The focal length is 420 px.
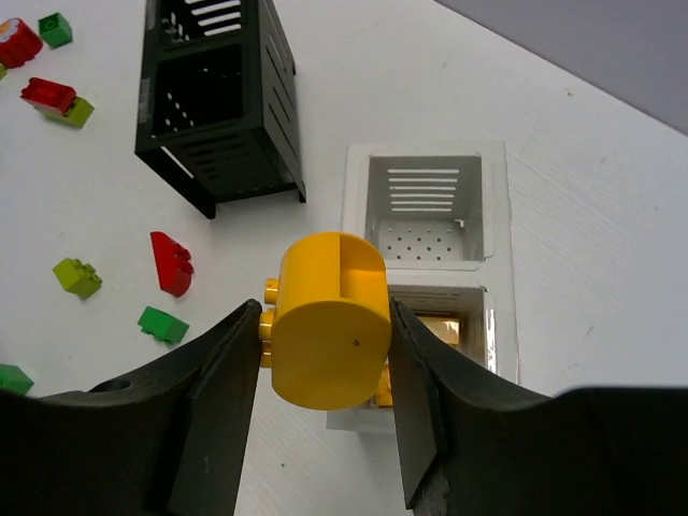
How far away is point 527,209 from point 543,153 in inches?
2.49

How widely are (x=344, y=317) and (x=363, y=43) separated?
45.7 centimetres

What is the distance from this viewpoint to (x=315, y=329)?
0.427 feet

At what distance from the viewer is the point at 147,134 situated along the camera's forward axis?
13.02 inches

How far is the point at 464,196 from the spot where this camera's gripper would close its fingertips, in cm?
21.8

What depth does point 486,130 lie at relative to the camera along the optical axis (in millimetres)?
430

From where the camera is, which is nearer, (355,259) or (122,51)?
(355,259)

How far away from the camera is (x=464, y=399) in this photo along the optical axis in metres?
0.065

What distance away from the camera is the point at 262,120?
0.318 m

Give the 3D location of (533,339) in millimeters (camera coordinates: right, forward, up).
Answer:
(162, 359, -64)

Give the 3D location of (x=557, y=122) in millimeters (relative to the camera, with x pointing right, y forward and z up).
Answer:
(214, 420, 143)

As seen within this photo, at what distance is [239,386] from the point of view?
110mm

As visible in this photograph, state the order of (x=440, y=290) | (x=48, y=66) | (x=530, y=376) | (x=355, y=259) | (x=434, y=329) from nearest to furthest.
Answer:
(x=355, y=259) < (x=440, y=290) < (x=434, y=329) < (x=530, y=376) < (x=48, y=66)

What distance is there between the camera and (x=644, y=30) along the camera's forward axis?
14.01 inches

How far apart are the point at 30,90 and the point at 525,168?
57.4 centimetres

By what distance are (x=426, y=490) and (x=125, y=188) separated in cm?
49.8

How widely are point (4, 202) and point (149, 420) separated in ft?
1.948

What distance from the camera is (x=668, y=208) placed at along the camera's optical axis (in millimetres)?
376

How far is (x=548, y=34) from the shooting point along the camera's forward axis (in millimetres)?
422

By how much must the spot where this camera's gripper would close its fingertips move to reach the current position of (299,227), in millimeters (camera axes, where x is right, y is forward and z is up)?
(-39, 279, 54)

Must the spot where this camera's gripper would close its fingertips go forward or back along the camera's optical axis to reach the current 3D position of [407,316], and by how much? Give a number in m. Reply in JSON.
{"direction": "back", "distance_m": 0.022}

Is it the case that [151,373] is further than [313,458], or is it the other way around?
[313,458]

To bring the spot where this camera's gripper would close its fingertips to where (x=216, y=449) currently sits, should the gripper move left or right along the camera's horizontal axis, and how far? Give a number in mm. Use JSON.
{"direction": "left", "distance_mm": 22}

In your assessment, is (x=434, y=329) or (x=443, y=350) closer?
(x=443, y=350)

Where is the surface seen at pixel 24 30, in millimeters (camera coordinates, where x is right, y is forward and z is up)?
(-431, 562, 314)

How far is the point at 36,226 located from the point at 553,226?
56.0cm

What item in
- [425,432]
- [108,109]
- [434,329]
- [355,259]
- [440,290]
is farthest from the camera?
[108,109]
